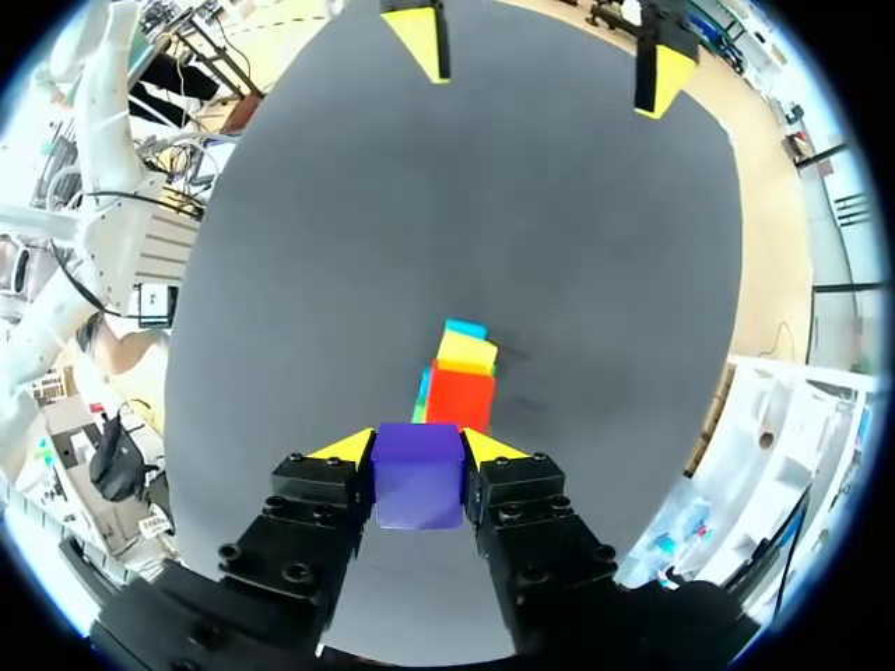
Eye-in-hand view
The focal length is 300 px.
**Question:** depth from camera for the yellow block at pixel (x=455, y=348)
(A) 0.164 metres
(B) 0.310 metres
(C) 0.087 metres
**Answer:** (A)

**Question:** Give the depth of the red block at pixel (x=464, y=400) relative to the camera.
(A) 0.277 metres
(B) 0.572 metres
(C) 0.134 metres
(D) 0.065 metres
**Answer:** (C)

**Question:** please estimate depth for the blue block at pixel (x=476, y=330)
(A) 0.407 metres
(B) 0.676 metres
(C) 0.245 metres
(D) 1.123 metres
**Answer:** (C)

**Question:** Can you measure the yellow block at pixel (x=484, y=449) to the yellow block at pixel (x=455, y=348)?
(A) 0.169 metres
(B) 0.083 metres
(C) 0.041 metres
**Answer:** (B)

